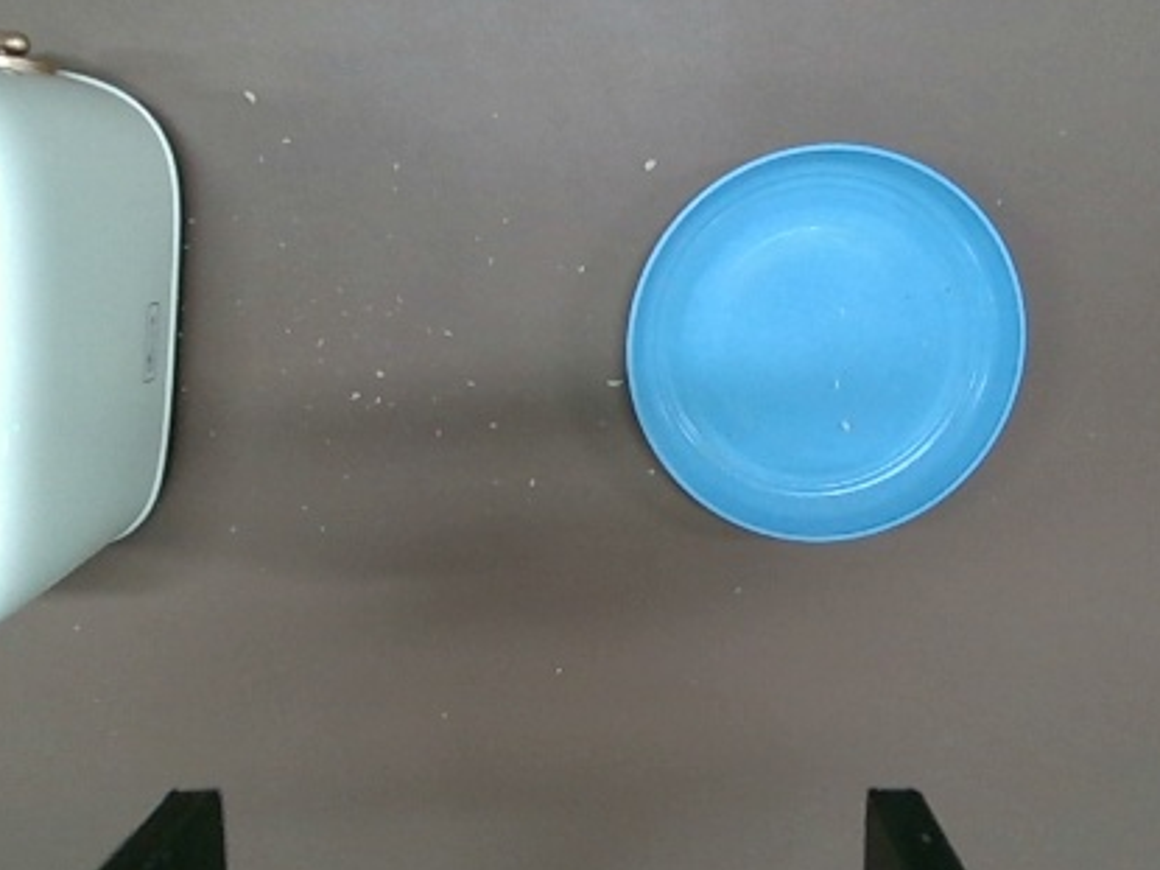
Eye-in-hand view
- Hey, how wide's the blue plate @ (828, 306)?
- about 19.9 centimetres
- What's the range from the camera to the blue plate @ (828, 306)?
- about 55.2 centimetres
